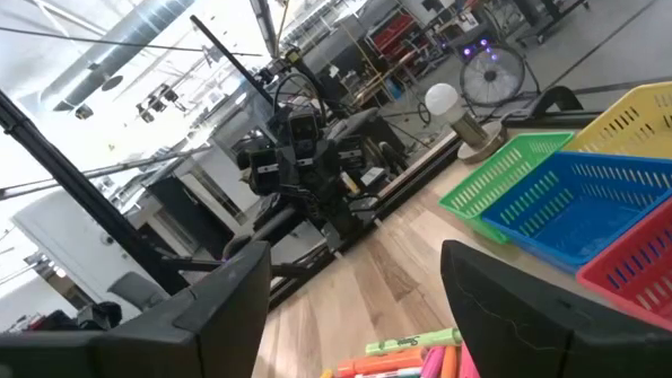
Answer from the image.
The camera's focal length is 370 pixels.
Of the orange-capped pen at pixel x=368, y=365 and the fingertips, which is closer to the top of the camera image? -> the fingertips
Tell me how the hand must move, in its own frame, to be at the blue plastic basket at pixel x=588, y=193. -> 274 millimeters to the right, 83 millimeters down, 266 millimeters forward
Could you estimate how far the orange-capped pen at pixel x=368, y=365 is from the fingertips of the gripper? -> about 347 millimeters
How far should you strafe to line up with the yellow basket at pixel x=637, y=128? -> 334 millimeters to the right
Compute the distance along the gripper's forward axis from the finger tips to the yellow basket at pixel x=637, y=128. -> about 301 millimeters
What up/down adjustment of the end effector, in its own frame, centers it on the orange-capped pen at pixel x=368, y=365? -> 268 millimeters down
